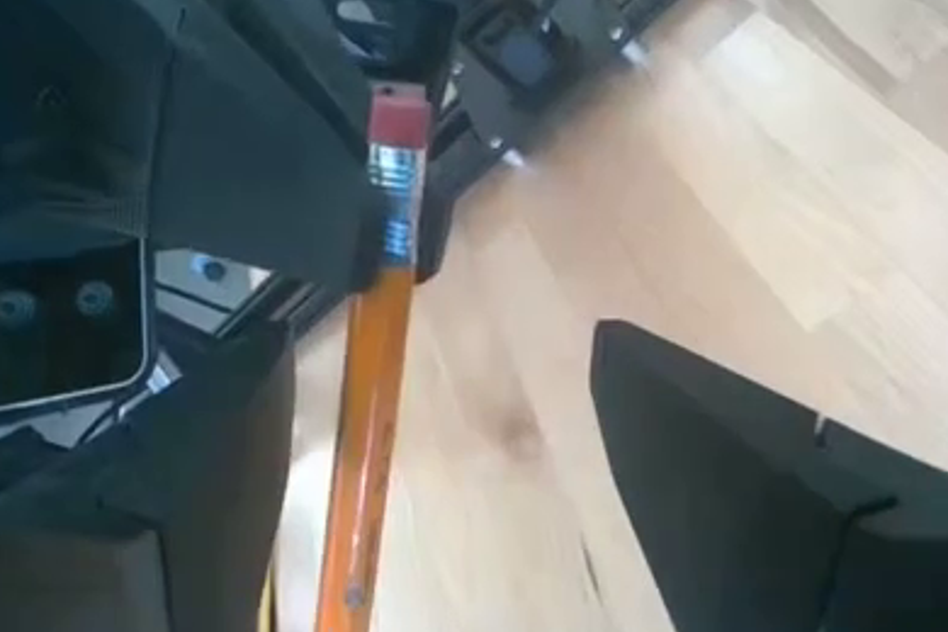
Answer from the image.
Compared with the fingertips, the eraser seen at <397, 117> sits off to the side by 9 mm left.
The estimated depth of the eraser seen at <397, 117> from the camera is 96 mm.
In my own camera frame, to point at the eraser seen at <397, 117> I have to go up.
